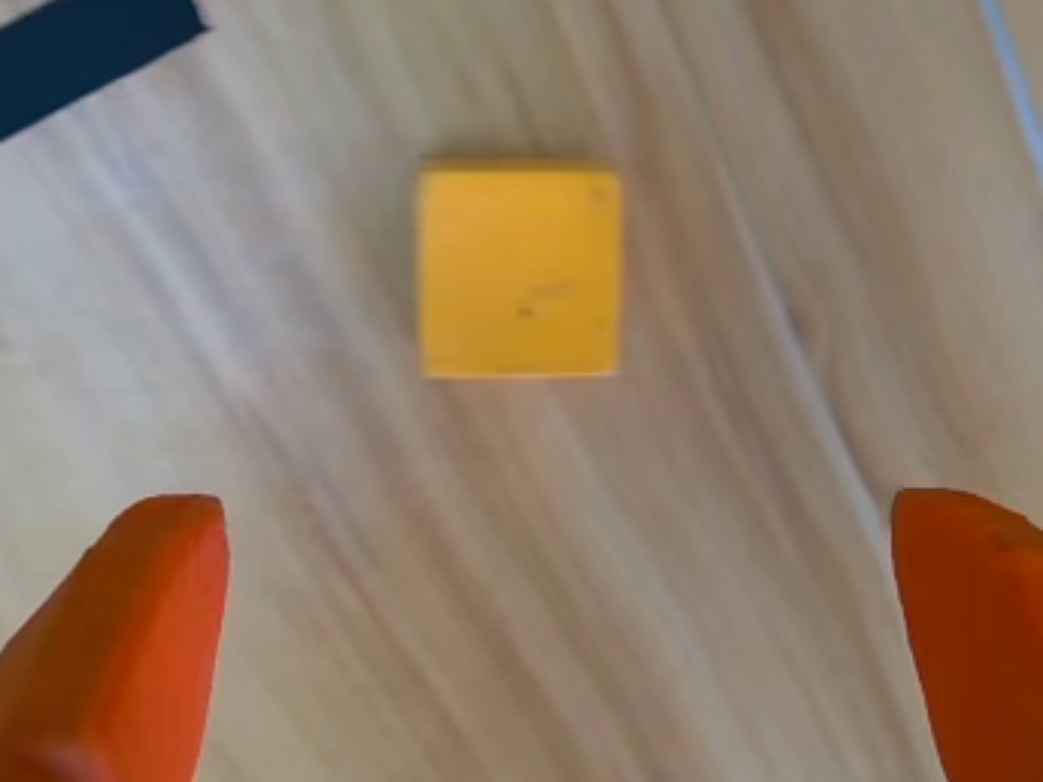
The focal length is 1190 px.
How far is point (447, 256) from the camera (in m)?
0.230
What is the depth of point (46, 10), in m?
0.246
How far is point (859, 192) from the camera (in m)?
0.270
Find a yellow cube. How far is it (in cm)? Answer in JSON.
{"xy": [519, 237], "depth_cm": 23.0}
